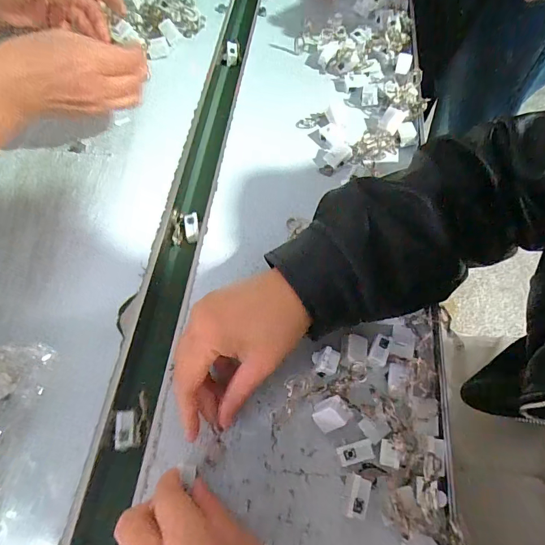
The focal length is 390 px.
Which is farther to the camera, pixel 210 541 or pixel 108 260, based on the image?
pixel 108 260

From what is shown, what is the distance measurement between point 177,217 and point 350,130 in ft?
0.706

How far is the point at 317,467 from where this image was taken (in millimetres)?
285

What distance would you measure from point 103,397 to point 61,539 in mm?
94

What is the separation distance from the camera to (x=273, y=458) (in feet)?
0.948

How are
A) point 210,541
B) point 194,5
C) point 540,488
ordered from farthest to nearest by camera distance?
point 194,5, point 540,488, point 210,541

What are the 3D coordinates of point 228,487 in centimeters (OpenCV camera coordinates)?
(-3.2, 15.4, 27.8)

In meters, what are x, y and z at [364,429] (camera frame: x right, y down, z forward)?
(0.068, 0.117, 0.288)

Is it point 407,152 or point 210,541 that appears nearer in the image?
point 210,541

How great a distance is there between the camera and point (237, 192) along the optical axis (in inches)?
15.53

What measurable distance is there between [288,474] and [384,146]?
32.6cm

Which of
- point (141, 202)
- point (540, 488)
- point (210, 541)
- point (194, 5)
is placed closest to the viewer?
point (210, 541)

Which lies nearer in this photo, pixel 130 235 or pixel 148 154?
pixel 130 235

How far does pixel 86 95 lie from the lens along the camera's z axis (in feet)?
1.109

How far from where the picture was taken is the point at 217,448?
0.288 metres

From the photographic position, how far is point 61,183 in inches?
15.89

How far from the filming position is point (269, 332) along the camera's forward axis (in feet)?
0.861

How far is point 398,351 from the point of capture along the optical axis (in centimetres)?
31.9

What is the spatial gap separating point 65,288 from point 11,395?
0.104 meters

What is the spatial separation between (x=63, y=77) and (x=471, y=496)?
0.533 metres

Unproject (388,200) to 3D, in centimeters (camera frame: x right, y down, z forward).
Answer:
(9.4, -5.8, 31.3)

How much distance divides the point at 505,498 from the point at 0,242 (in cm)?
51.7

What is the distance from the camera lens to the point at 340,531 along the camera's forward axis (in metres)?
0.267
